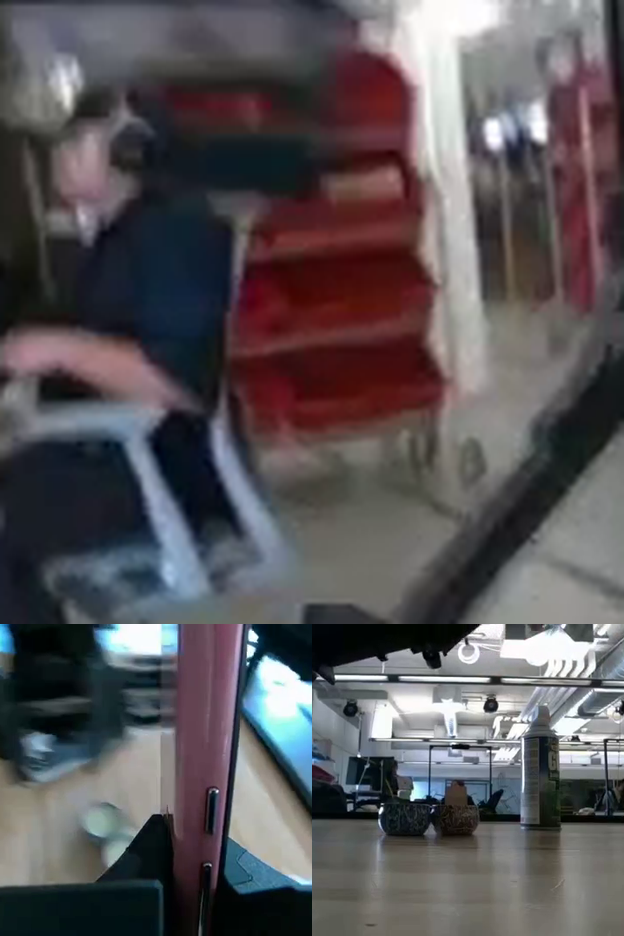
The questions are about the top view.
what depth is the seated person at (107, 403) at
Give it in m. Answer in a sentence. Answer: The camera sees the seated person at (107, 403) at a depth of 2.07 metres.
what is distance of the spot at pixel (50, 427) to the camera
Give it in m. Answer in a sentence. Answer: The z-distance from the camera to the spot at pixel (50, 427) is 2.07 metres.
How far off is the spot at pixel (613, 431) from whoever took this picture (m)? Answer in a sentence. Answer: Looking through the camera, the spot at pixel (613, 431) is about 0.58 metres away.
What's the z-distance of the spot at pixel (135, 528) from the camera (m)? Answer in a sentence. Answer: The camera sees the spot at pixel (135, 528) at a depth of 2.15 metres.
How far from the camera would you say the spot at pixel (589, 439) is (m)? Answer in a sentence. Answer: The distance between the lens and the spot at pixel (589, 439) is 0.58 metres.
Report the depth value at the spot at pixel (123, 350). Give it in m. Answer in a sentence. Answer: In this image, the depth of the spot at pixel (123, 350) is roughly 2.07 metres.
More than 0.1 metres between the camera and the spot at pixel (1, 95)? Answer: yes
Could you estimate how far the spot at pixel (10, 443) is from the camera (m)? Answer in a sentence. Answer: The distance between the lens and the spot at pixel (10, 443) is 2.09 metres.
